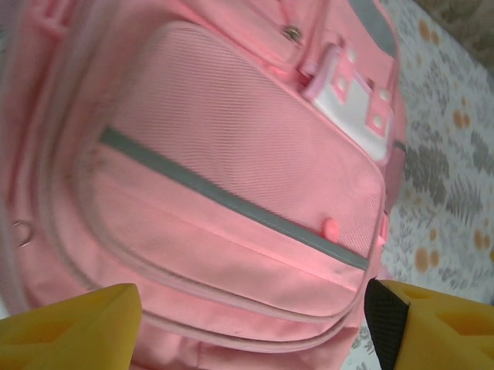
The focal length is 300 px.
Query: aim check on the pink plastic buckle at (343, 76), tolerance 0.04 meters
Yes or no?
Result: No
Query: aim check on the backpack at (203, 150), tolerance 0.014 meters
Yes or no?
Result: No
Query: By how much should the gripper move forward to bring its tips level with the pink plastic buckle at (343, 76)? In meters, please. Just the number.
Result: 0.203
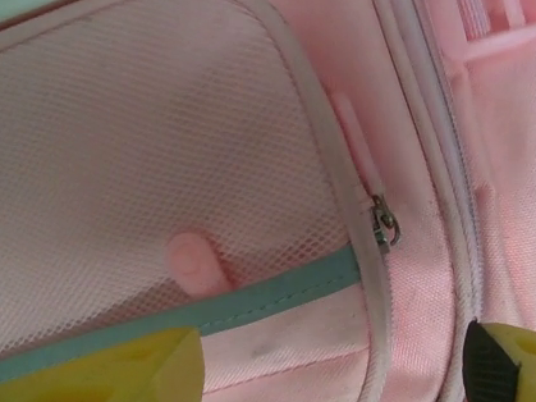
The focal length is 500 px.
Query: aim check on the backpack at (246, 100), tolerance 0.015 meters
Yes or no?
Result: No
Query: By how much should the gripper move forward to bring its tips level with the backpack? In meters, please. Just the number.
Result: 0.055
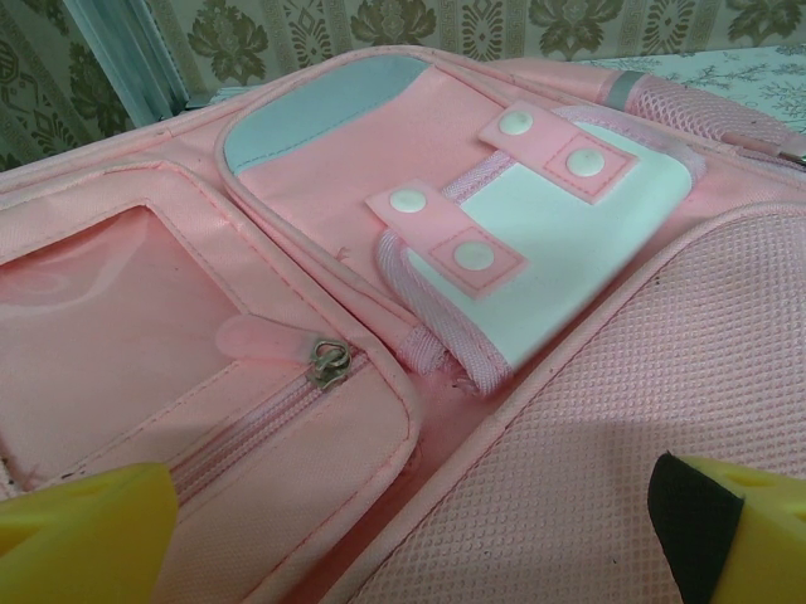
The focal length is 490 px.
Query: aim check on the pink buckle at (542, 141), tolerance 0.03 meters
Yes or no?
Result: No
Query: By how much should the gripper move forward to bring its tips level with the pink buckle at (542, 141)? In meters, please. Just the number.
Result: 0.123
